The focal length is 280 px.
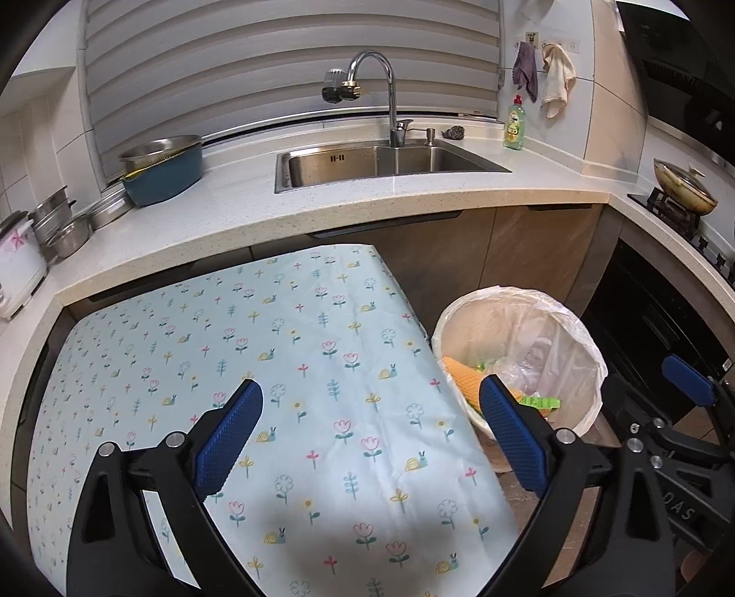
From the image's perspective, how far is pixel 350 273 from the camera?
1.339 ft

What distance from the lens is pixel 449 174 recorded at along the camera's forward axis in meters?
0.56

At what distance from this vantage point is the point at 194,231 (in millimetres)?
417

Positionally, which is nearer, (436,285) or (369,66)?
(436,285)

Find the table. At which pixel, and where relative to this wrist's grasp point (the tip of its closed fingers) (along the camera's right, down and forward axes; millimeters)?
(138,349), offset (-336, 41, 177)

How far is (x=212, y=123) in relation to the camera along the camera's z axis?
0.73 metres

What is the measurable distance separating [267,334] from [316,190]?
0.30 metres

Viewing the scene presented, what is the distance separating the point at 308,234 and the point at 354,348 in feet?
0.80

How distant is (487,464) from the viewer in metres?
0.20

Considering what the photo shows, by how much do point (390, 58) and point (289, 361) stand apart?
3.437ft

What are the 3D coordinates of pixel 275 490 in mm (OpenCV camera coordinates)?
(-78, 163, 189)

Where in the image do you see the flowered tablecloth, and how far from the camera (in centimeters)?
(299, 349), 30.6 centimeters

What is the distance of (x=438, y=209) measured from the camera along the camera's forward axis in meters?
0.49

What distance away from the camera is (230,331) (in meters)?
0.33

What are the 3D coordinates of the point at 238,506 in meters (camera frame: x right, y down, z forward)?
(-0.112, 0.179, 0.174)

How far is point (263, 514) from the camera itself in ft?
0.56

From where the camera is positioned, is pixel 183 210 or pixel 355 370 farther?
pixel 183 210

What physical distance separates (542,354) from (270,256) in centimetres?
49.7

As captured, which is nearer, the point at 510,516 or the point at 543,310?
the point at 510,516
